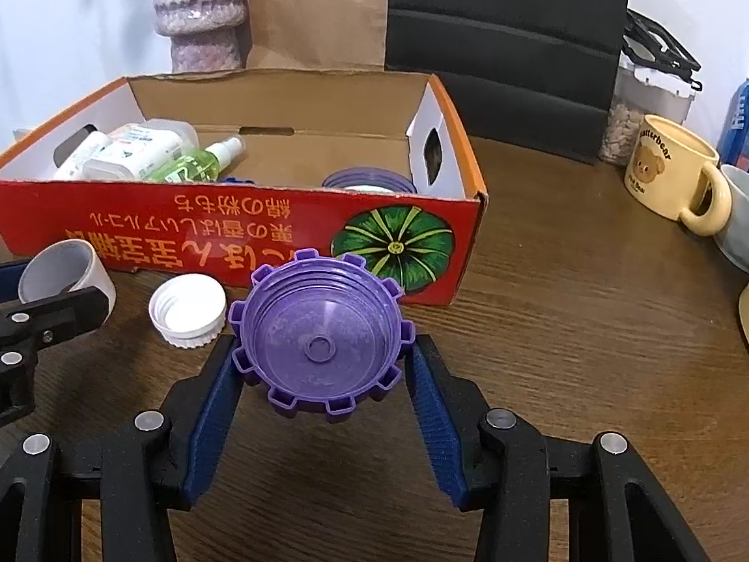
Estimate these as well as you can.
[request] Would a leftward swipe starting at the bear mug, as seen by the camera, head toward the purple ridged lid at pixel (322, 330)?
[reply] yes
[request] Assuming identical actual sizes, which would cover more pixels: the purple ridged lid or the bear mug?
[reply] the purple ridged lid
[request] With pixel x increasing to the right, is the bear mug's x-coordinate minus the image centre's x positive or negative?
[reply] positive
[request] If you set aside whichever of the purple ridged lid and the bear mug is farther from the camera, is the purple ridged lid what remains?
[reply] yes
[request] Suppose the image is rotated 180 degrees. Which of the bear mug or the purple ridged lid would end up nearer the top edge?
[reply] the purple ridged lid
